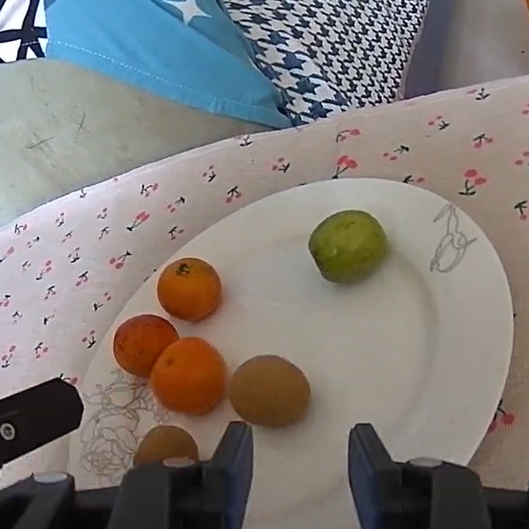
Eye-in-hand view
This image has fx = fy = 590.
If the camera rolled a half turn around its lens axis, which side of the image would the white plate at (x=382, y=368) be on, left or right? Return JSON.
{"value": "left"}
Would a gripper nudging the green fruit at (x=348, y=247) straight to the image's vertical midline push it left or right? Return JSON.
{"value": "left"}
